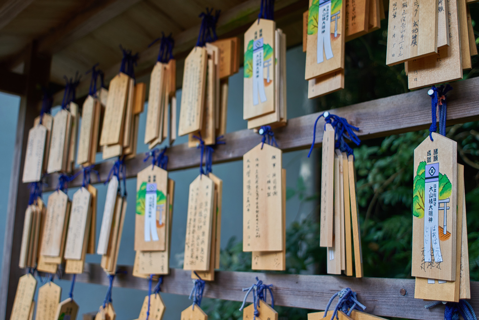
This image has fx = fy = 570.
### Please identify which of point (104, 8) and point (410, 55) is nearest the camera.
Point (410, 55).

### Please identify which of the blue braided cord at (197, 291) and point (64, 29) is nearest the camera.
The blue braided cord at (197, 291).

### Between point (104, 8) and the blue braided cord at (197, 291), what's the distance?
Roughly 635 mm.

### Estimate the camera's range to the knotted blue string loop at (338, 132).
Roughly 879 mm.

### I'd like the distance from the camera to point (416, 14).
Roughly 782 mm.

### Now find how far point (64, 29) is from the knotted blue string loop at (338, 132).
Roughly 812 mm.

### Quick check: how far is point (410, 55) from point (416, 14)?
Roughly 62 mm.

